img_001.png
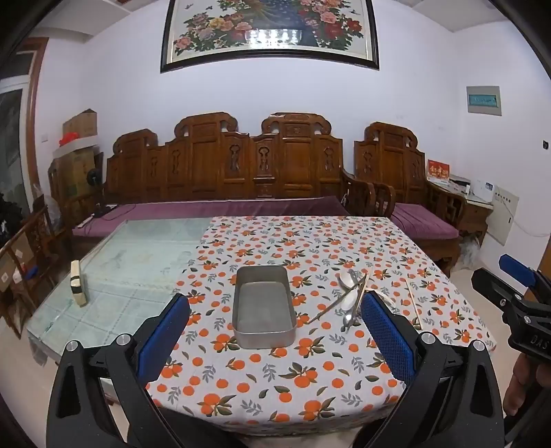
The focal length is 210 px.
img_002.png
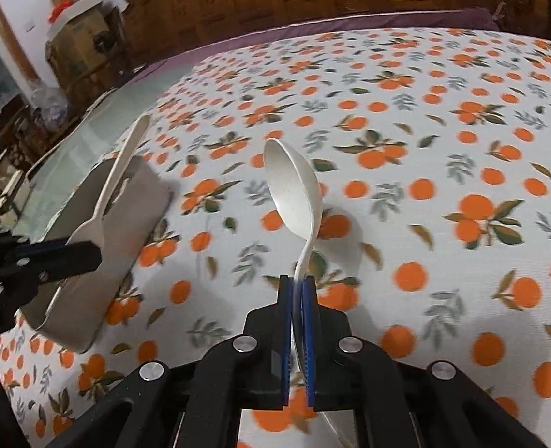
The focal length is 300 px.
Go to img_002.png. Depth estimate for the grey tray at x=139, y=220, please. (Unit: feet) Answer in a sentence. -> The depth is 1 foot.
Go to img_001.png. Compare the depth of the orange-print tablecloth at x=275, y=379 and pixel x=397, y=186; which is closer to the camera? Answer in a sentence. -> The orange-print tablecloth at x=275, y=379 is nearer the lens.
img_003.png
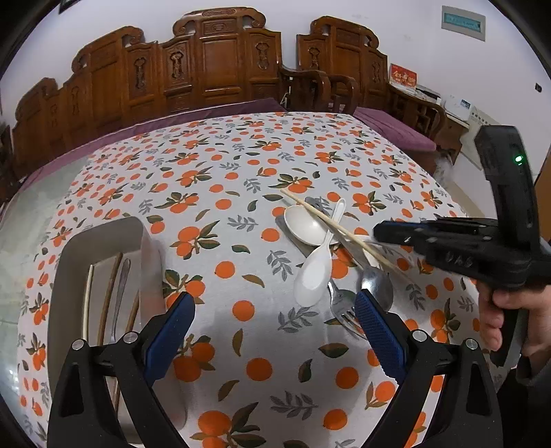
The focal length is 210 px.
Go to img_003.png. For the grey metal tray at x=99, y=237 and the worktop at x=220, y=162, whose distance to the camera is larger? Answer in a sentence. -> The worktop is the farther one.
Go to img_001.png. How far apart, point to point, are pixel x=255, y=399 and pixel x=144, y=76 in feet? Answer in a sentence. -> The distance is about 7 feet.
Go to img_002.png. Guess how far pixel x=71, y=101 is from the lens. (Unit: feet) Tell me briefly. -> 5 feet, roughly.
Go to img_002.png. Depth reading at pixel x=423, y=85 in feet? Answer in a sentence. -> It's about 1 foot away.
